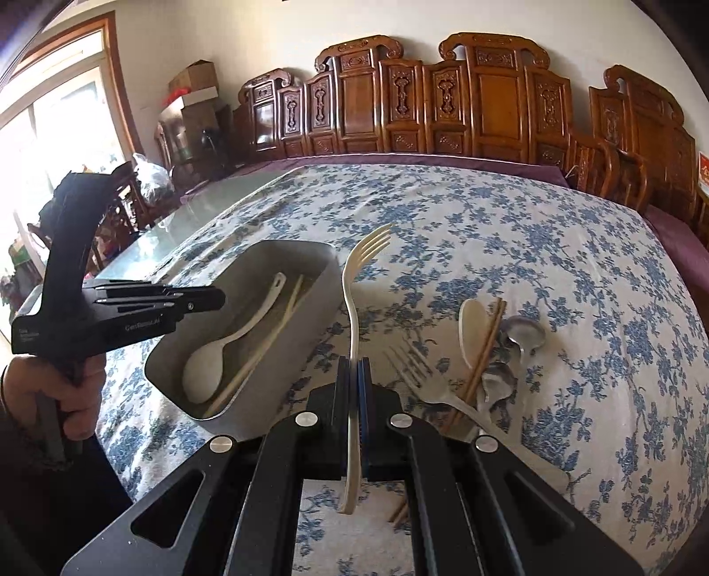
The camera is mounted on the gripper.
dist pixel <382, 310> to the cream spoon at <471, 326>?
9.2 cm.

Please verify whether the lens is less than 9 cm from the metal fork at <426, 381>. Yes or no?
No.

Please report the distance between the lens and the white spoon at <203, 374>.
22.3 cm.

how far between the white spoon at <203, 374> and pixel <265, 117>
183.8 cm.

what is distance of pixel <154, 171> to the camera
142.9 cm.

